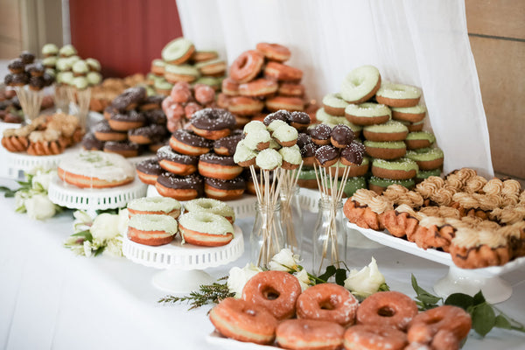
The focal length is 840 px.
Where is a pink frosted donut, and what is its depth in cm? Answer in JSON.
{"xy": [327, 304], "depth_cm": 115.3}
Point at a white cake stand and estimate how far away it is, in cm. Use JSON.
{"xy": [454, 273], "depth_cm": 129.0}
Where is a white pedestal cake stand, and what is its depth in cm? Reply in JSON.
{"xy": [183, 262], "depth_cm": 125.3}
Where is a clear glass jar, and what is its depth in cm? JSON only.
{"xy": [329, 236], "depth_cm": 135.1}
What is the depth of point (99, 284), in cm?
134.5
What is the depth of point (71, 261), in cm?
142.0
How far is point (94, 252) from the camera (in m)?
1.44
